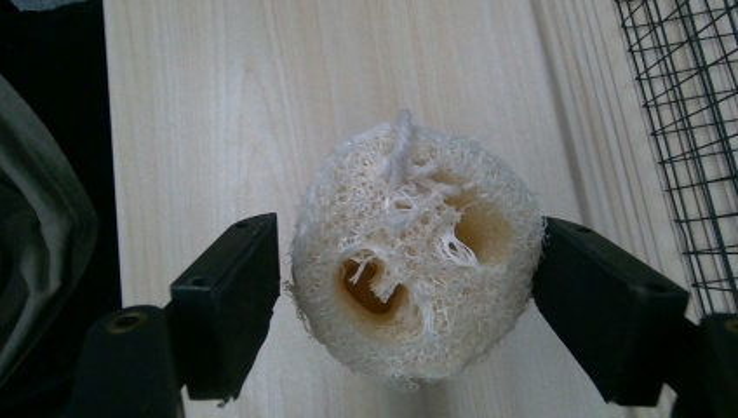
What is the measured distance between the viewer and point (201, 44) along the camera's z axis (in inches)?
7.23

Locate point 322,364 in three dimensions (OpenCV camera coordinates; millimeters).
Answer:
(-19, 67, 161)

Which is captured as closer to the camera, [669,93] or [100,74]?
[669,93]

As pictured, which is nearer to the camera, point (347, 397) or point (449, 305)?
point (449, 305)

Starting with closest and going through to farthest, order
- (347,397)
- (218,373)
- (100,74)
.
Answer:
(218,373) → (347,397) → (100,74)

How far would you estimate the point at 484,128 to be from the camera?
0.172 m

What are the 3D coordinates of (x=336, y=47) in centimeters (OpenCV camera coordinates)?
(-1.5, -7.7, 18.0)

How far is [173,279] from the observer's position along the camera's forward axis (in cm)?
16.8

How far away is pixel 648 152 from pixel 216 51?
0.205 metres

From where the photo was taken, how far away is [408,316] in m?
0.078

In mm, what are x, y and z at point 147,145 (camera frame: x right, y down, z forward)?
(-104, -30, 177)

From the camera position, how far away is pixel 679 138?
0.548 ft

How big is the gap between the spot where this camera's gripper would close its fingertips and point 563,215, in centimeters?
9.3

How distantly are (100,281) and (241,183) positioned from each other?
177 millimetres

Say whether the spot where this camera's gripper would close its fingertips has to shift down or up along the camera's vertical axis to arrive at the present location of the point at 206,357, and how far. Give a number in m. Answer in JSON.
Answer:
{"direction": "down", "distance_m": 0.020}

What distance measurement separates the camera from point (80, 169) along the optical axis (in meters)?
0.277

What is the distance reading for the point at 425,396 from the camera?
158 mm

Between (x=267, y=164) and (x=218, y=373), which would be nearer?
(x=218, y=373)

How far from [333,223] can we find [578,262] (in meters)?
0.049

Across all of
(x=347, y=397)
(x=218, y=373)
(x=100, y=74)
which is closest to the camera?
(x=218, y=373)

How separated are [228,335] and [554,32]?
0.189 meters

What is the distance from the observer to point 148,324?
0.199 ft

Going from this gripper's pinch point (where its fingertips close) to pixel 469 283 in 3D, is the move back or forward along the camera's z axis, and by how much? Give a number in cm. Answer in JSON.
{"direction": "back", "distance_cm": 3.6}

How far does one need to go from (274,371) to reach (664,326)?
0.468ft

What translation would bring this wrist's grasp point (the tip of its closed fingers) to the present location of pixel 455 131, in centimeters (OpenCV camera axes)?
(3.1, -4.2, 6.0)

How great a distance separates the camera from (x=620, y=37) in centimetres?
17.5

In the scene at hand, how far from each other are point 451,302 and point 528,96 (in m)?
0.133
